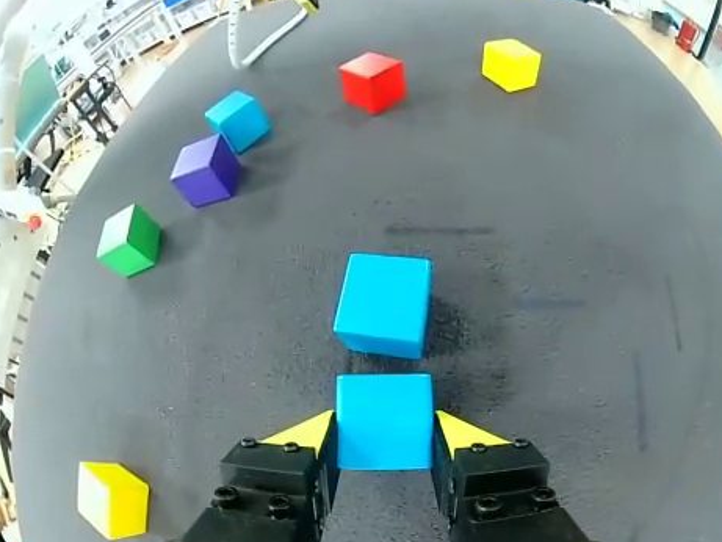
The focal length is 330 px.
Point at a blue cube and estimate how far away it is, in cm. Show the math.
Location: (384, 415)
Edges: (337, 422), (433, 422)
Size in pixels = 433 − 337 = 96 px
Actual size ≈ 2.9 cm
Distance from the camera = focal length × actual size / size in pixels = 330 × 2.9 / 96 = 10.0 cm
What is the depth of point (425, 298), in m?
0.11
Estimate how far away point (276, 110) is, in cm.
20.9
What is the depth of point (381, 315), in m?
0.11
